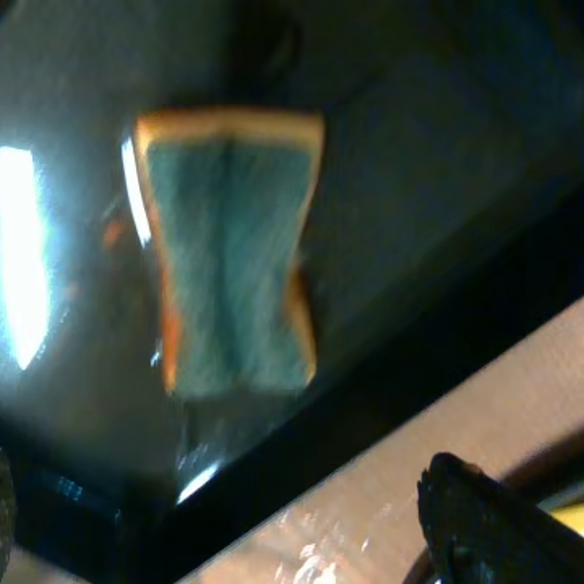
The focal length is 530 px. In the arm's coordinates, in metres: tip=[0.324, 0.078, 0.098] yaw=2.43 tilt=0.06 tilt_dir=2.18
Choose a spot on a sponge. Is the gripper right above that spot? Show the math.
Sponge: pixel (226, 159)
Going straight down, the gripper lands at: (202, 292)
Offset right in the picture ≈ 0.006 m
Offset up in the picture ≈ 0.041 m
Picture right, in the arm's axes = (cos(yaw), sin(yaw)) = (cos(2.43), sin(2.43)) = (-0.757, 0.653)
Picture up, in the arm's axes = (-sin(yaw), cos(yaw)) = (-0.653, -0.757)
Move = offset right × picture right + offset up × picture up = 0.006 × (-0.757, 0.653) + 0.041 × (-0.653, -0.757) = (-0.031, -0.027) m
New position = tip + move = (0.324, 0.078) + (-0.031, -0.027) = (0.293, 0.051) m
Distance to move = √((-0.031)² + (-0.027)²) = 0.041 m
Lined up (within 0.02 m)? 0.041 ≥ 0.02, so no
